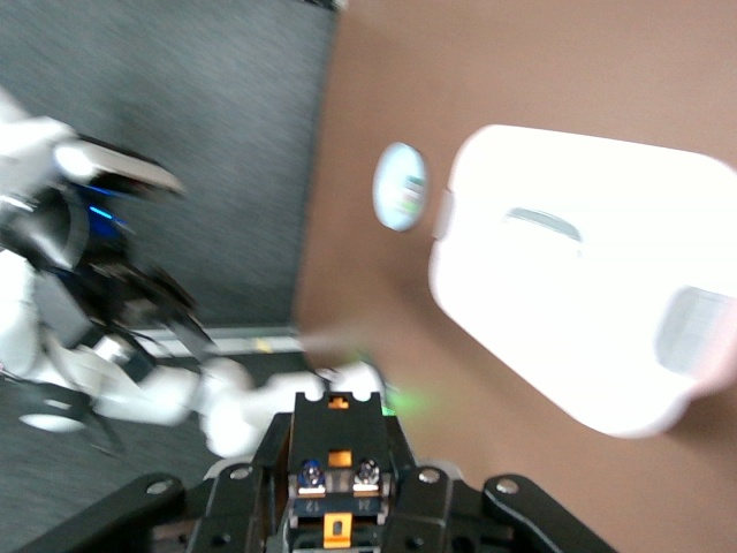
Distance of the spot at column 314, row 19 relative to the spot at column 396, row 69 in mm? approximately 564 millimetres
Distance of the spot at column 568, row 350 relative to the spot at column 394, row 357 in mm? approximately 624 millimetres
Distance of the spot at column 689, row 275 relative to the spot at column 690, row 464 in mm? approximately 256 millimetres
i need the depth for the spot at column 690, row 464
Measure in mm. approximately 453 millimetres
